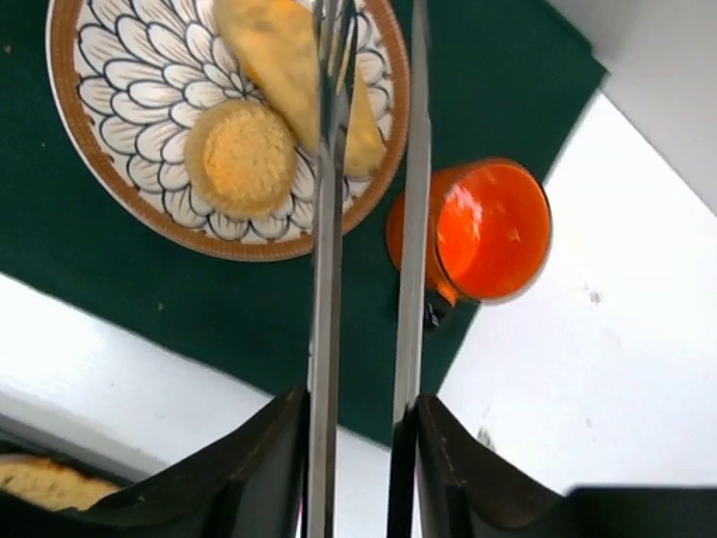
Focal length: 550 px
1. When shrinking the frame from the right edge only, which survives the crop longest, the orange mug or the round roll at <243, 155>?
The round roll
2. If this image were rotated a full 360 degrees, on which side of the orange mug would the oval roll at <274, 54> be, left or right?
Left
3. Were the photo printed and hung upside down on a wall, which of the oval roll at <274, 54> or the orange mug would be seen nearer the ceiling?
The orange mug
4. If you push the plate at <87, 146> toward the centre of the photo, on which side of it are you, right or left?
Left
